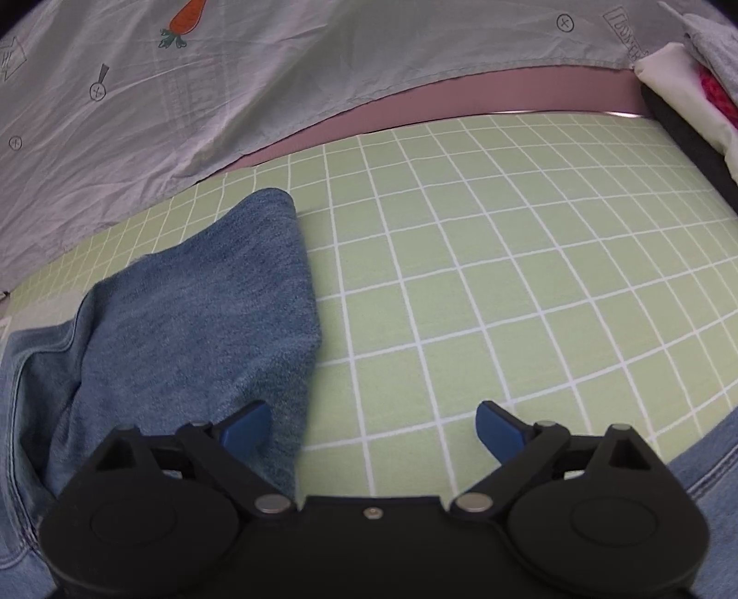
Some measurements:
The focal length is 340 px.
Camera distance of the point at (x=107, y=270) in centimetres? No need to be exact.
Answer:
29 centimetres
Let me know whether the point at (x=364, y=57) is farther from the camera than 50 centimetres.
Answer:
Nope
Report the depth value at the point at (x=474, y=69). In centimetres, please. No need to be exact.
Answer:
31 centimetres
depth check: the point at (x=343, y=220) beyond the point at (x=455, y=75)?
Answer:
Nope
